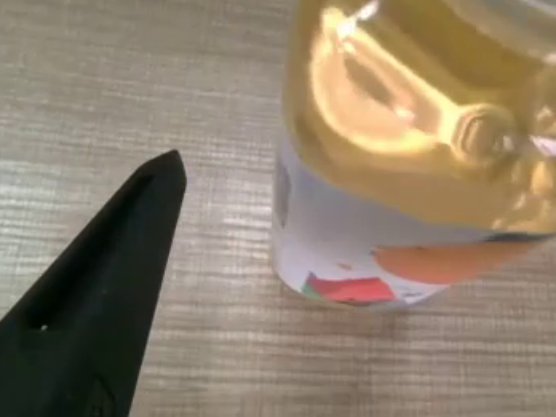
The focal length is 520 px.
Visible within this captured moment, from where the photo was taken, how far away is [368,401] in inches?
7.75

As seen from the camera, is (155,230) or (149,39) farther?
(149,39)

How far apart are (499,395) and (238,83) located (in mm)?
170

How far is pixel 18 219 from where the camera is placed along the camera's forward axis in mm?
210

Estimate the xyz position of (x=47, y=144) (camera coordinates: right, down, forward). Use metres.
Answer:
(-0.091, -0.026, 0.220)

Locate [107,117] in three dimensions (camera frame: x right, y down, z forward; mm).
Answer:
(-69, -38, 224)

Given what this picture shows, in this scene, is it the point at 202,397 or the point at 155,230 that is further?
the point at 202,397

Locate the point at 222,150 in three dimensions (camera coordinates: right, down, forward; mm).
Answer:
(-22, -24, 223)

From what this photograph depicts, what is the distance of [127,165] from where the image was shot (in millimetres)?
218

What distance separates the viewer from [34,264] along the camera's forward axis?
20.5cm

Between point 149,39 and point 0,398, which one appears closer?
point 0,398

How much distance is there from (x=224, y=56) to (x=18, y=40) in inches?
3.34

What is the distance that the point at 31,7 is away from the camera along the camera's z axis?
236mm

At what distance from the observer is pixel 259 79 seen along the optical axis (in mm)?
234

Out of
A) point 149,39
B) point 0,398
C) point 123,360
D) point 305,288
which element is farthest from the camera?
point 149,39

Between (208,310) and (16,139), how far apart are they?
102mm

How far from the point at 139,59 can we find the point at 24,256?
93 millimetres

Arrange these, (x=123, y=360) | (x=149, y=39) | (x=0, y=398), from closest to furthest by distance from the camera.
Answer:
(x=0, y=398) → (x=123, y=360) → (x=149, y=39)

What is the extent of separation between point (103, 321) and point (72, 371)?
0.035 feet

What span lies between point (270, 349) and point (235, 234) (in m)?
0.05

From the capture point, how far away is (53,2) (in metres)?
0.24

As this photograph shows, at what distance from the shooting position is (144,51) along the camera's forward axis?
0.23 meters

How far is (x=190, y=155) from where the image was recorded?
22.1 cm
